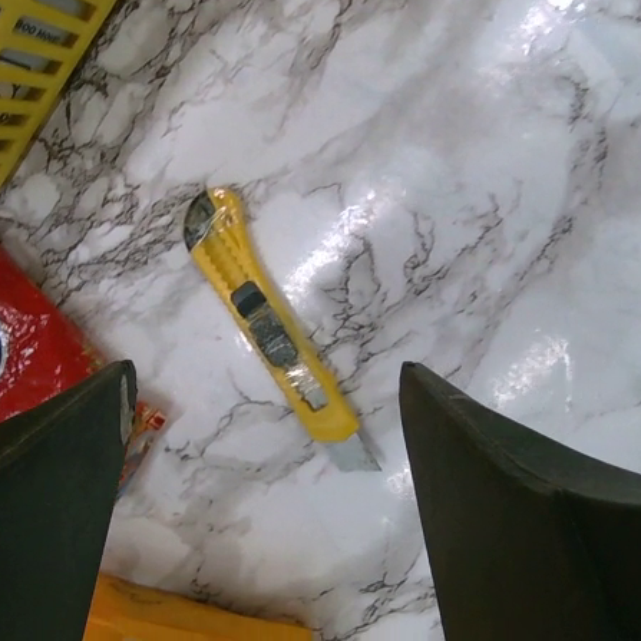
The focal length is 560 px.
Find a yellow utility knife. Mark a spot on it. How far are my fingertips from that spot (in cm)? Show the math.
Where the fingertips would meet: at (265, 374), depth ≈ 14.9 cm
Yellow utility knife: at (217, 238), depth ≈ 25.5 cm
Forward = object depth - fingertip depth = 25.5 - 14.9 = 10.6 cm
Right of the fingertips ≈ -2.6 cm
Down from the fingertips ≈ -4.8 cm
Distance = √(forward² + right² + down²) = √(10.6² + (-2.6)² + (-4.8)²) = 11.9 cm
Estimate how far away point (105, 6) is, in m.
0.246
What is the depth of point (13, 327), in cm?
26.8
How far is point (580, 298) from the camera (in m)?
0.229
